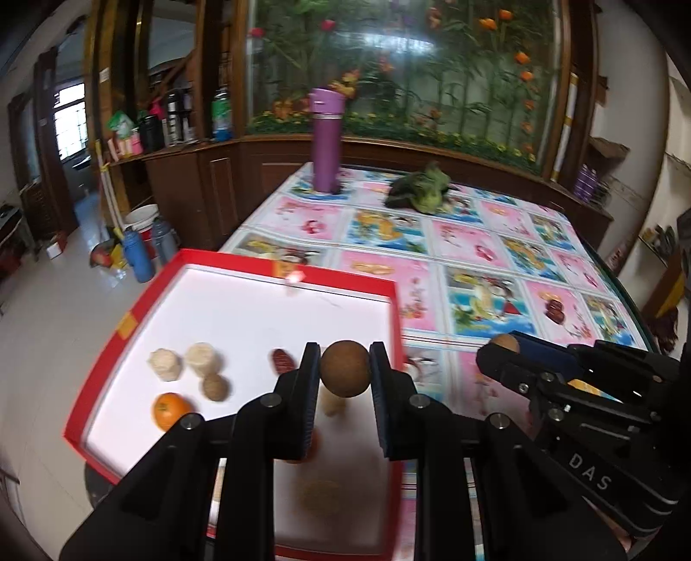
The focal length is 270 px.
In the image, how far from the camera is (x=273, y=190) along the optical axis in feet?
4.455

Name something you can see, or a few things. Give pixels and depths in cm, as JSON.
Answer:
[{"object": "red tray", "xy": [215, 257], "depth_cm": 27.8}, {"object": "patterned tablecloth", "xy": [475, 250], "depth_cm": 38.8}, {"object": "orange fruit", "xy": [169, 409], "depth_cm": 13.8}]

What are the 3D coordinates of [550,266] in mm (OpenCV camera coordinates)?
(385, -34, 380)

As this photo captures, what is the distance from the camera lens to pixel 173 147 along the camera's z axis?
1137mm

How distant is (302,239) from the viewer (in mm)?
379

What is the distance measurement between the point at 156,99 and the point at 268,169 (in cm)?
103.9

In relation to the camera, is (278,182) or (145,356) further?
(278,182)

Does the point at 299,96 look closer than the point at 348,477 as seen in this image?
No

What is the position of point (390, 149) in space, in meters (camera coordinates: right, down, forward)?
(0.229, -0.647, 1.145)

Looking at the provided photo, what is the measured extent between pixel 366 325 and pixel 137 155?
1.706 meters

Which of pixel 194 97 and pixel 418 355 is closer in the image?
pixel 418 355

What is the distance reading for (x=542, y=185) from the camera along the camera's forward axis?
3.590 ft

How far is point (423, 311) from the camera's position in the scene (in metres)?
0.281

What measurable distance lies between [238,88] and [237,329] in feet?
4.475

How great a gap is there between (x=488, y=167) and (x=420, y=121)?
41.7 cm

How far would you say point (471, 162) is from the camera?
1119 millimetres

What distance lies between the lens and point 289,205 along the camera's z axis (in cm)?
45.8

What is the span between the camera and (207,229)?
1373mm
